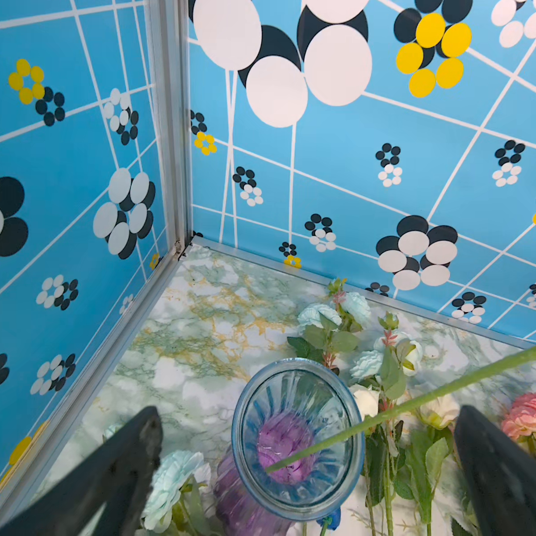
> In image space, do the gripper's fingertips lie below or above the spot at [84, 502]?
above
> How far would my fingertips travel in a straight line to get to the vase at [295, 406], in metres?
0.189 m
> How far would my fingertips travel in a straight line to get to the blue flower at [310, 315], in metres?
0.411 m
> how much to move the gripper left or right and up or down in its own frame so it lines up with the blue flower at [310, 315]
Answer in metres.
0.014 m right, 0.228 m down
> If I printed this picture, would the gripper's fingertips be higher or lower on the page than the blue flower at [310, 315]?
lower
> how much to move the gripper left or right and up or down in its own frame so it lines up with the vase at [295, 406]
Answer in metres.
0.006 m left, 0.148 m down
